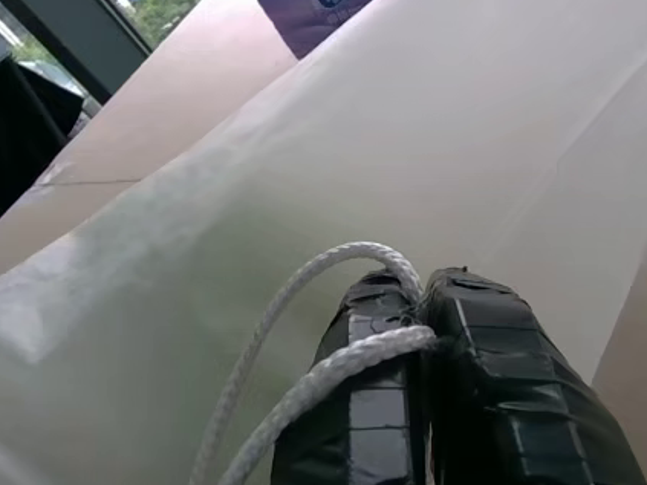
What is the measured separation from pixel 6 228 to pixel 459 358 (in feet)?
2.097

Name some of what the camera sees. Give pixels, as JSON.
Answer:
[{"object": "white cord", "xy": [297, 400]}]

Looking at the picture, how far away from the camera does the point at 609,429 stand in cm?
6.1

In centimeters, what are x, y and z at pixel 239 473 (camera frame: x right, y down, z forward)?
(-1.0, 2.8, 7.4)

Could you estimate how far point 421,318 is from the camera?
78mm

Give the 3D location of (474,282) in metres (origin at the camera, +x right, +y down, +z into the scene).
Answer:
(0.020, 0.005, 0.080)

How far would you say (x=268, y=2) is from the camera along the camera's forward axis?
0.389m

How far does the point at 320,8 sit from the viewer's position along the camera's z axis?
37.2cm

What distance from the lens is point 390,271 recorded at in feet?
0.293

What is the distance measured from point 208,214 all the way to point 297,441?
0.212 feet

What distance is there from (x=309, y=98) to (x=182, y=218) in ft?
0.121

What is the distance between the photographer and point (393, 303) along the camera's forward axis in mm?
79

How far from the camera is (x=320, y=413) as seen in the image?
0.061 metres

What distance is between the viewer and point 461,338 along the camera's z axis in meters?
0.067
